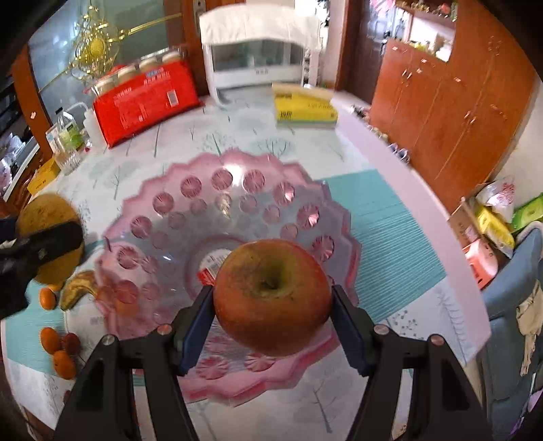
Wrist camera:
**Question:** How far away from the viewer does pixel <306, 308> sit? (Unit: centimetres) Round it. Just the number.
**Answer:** 9

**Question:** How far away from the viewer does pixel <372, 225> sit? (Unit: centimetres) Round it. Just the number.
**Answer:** 28

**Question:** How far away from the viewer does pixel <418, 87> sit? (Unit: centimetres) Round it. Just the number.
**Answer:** 106

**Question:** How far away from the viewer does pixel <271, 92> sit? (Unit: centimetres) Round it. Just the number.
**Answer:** 47

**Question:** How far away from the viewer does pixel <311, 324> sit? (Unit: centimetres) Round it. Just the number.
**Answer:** 9

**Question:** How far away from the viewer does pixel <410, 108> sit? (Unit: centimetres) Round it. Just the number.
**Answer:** 125

